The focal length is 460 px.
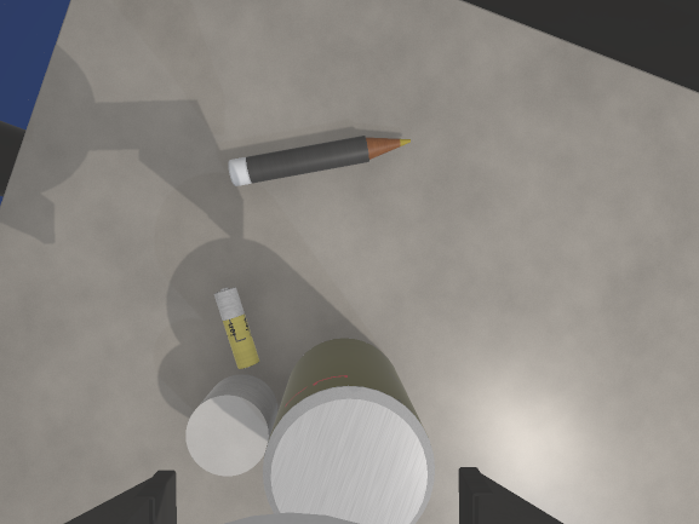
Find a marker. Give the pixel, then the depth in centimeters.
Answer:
(309, 159), 28.2 centimeters

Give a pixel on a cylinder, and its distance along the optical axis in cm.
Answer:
(231, 425), 26.1 cm

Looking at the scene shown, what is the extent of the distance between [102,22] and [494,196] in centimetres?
27.3

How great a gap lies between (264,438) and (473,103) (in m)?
0.242

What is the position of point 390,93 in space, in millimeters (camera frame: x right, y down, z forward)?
(26, -108, 298)

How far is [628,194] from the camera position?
30.6cm

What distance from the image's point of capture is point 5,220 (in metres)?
0.293

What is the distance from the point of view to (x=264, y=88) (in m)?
0.295

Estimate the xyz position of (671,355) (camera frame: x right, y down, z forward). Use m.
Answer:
(0.215, 0.062, 0.311)

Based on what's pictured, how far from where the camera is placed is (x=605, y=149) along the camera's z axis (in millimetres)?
304

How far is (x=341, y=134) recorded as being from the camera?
29.8 centimetres

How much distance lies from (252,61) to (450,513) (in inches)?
12.73

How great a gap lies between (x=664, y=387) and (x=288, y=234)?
10.63 inches

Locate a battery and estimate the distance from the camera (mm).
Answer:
(236,327), 287 mm

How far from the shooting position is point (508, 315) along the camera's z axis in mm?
306

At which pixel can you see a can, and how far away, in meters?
(349, 442), 0.194 meters

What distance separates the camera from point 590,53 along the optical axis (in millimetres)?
302

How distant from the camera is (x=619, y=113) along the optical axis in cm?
30.4
